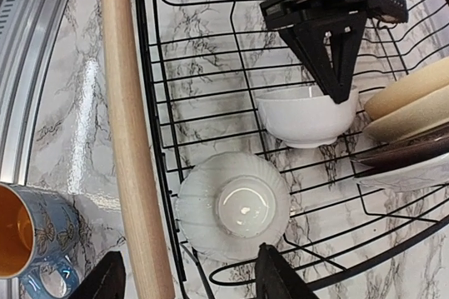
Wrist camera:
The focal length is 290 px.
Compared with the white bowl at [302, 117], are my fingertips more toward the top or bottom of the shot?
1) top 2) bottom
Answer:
2)
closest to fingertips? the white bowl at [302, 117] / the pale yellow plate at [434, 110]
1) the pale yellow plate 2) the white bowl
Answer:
2)
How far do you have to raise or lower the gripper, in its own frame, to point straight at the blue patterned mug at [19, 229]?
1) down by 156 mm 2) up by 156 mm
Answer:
1)
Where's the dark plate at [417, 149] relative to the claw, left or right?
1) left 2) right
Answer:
2)
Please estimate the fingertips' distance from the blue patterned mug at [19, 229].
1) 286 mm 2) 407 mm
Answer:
1)
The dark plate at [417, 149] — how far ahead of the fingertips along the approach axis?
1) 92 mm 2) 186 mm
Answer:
1)
